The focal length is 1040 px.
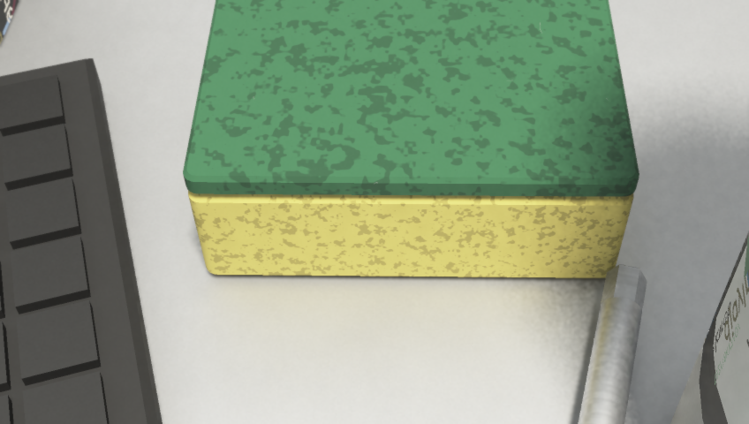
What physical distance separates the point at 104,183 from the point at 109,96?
0.157 feet

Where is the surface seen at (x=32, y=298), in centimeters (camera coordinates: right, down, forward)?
(-7.6, 1.9, 23.2)

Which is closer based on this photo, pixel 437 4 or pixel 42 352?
pixel 42 352

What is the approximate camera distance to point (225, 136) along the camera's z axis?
235mm

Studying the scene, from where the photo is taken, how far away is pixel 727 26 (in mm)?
310

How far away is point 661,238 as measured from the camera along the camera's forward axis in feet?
0.854

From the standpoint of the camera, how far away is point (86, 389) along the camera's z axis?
0.217 metres

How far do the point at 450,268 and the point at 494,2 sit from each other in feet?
0.224

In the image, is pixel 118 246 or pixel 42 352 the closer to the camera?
pixel 42 352

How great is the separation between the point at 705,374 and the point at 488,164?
0.067 meters

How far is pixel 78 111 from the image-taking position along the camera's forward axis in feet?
0.897

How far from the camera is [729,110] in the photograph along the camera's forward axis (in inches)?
11.34

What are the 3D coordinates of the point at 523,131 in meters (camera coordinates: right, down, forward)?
(0.033, -0.018, 0.234)

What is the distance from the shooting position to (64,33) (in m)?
0.315

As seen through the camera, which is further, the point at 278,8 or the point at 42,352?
the point at 278,8

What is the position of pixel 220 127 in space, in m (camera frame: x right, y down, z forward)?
(-0.035, -0.019, 0.236)

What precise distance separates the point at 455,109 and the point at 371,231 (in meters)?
0.034

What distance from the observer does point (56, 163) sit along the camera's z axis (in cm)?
25.8

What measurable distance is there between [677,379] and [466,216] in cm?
6.0

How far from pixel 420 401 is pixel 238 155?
6.8 centimetres

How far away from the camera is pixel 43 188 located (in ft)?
0.829
